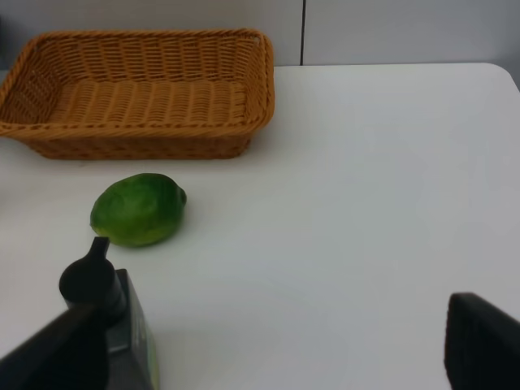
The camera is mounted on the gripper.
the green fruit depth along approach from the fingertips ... 0.307 m
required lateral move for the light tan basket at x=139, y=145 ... Left
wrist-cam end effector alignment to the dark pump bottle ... 0.082 m left and 0.111 m down
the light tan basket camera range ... 0.526 m
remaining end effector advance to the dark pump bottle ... 0.148 m
